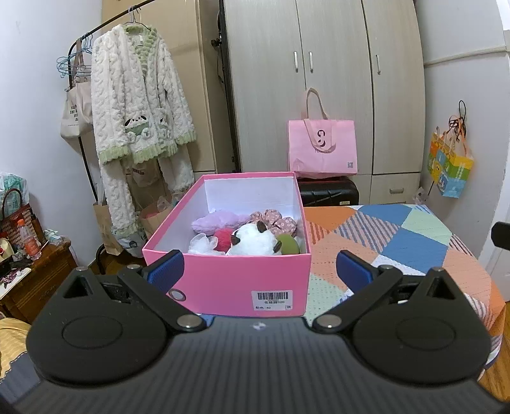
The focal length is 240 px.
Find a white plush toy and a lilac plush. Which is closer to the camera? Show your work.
White plush toy: pixel (252, 239), depth ≈ 32.9 cm
Lilac plush: pixel (222, 219), depth ≈ 46.7 cm
Comparison: 32.9 < 46.7
Closer to the camera: white plush toy
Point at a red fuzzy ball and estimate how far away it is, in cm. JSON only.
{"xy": [223, 235], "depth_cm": 42.0}
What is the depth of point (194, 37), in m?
1.05
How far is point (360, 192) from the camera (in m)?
1.23
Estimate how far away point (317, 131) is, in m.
1.04
